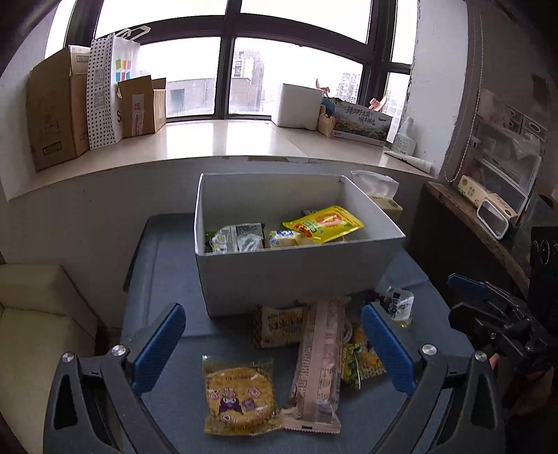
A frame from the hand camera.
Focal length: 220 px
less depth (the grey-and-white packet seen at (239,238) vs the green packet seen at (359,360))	green packet
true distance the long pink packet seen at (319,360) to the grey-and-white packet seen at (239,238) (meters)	0.203
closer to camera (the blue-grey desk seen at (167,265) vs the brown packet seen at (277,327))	brown packet
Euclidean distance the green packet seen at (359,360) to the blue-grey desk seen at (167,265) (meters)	0.333
